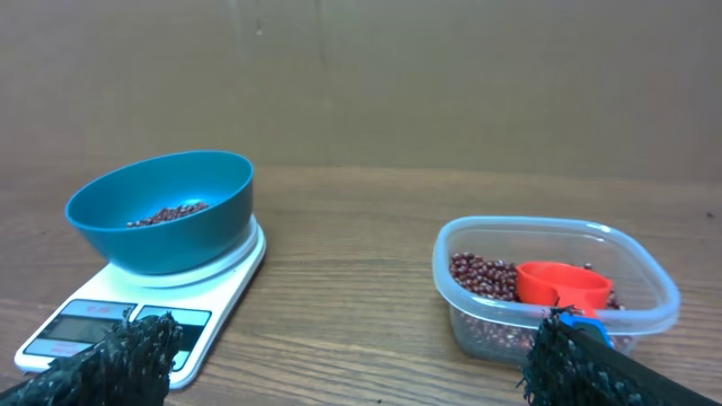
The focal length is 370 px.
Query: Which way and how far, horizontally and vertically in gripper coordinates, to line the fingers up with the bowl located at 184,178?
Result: Left: 8.2 inches and down: 3.3 inches.
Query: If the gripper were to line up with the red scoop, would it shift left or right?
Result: Right.
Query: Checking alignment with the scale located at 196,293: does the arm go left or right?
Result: Left.
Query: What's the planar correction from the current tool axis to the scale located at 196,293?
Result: Left: 5.9 inches and down: 5.7 inches.
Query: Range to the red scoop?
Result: Approximately 10.4 inches.
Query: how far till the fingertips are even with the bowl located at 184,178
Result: Approximately 12.9 inches.
